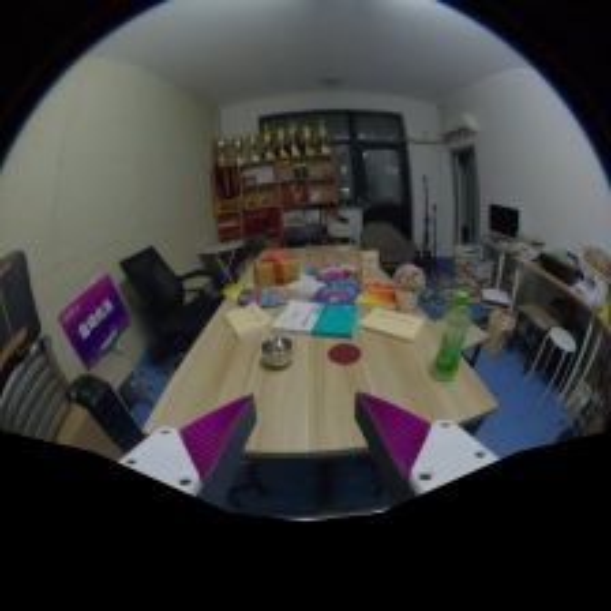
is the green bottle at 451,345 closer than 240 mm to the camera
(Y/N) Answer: N
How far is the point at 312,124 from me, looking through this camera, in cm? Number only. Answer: 279.9
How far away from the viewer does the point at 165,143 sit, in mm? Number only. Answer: 1610
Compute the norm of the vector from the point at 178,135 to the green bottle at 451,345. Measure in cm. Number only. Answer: 292.8
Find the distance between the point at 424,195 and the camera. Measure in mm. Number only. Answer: 3197
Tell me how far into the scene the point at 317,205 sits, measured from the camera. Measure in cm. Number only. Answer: 325.0
